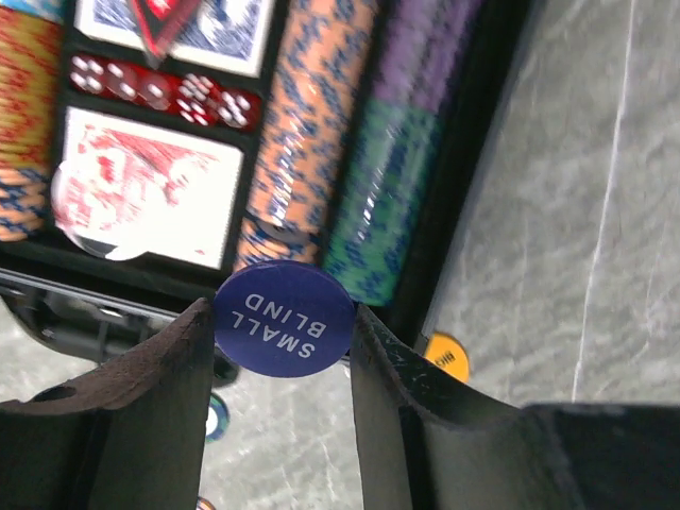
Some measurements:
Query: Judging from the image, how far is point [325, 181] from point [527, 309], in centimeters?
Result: 14.8 cm.
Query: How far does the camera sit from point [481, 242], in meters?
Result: 0.270 m.
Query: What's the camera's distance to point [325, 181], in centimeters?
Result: 22.1 cm.
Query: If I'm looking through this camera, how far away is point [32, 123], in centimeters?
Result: 21.6 cm.
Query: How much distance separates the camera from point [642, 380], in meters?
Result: 0.292 m.
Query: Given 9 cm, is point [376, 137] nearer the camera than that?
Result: No.
